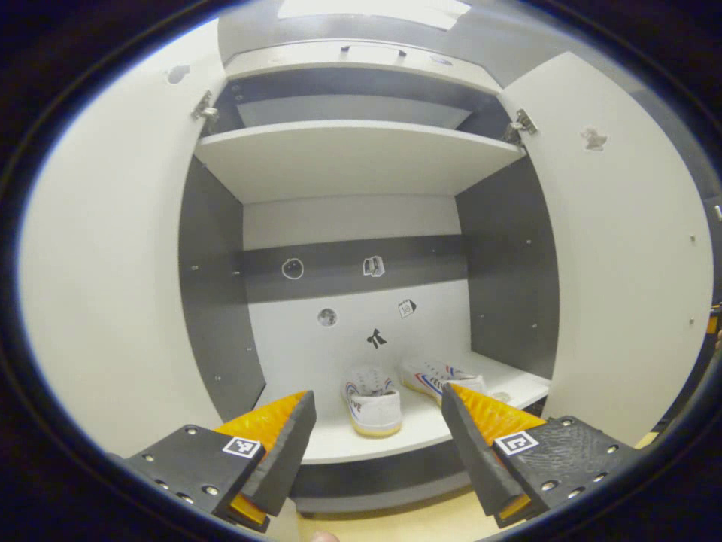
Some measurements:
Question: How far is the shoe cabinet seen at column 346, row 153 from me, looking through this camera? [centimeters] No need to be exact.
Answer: 34

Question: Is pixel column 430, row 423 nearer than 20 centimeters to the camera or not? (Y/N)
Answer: N

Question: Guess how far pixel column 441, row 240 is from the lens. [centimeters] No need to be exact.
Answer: 54

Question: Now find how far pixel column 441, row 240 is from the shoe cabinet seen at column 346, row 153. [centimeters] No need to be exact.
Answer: 32

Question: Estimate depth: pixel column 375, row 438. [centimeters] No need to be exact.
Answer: 26

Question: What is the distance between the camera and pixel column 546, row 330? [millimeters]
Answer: 319

